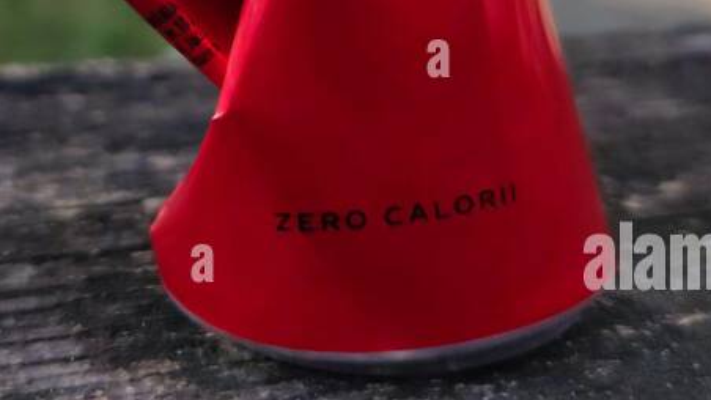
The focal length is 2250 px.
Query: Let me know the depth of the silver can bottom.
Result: 286 millimeters.
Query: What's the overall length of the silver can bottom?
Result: 51 millimeters.
